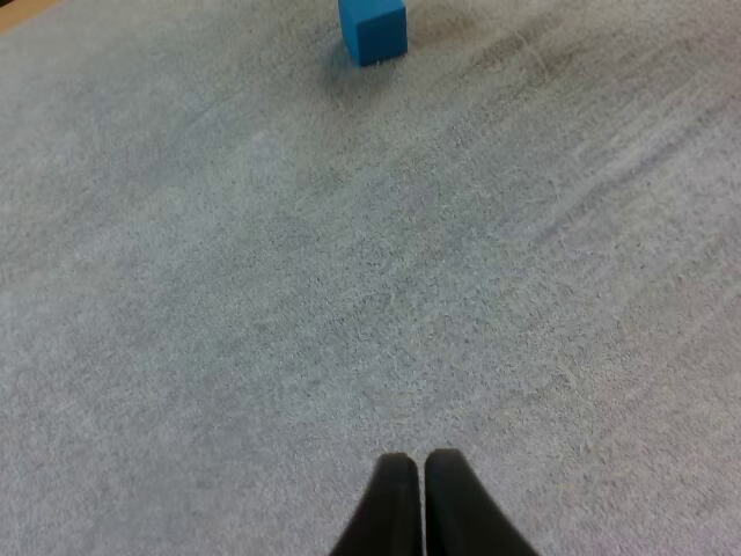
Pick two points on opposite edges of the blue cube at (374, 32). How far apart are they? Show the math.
Real size ≈ 4.9 cm
Edge pixels: (341, 34), (406, 31)
Apparent size = sqrt((406 - 341)^2 + (34 - 31)^2) = 65 px
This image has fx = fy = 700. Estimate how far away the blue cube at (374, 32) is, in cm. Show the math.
Distance = focal length * real size / apparent size = 700 * 4.9 / 65 = 52.8 cm
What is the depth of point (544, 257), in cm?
42.9
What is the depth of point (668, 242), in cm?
42.9
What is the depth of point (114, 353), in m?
0.415
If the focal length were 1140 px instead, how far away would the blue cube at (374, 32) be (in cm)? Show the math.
Distance = focal length * real size / apparent size = 1140 * 4.9 / 65 = 85.9 cm
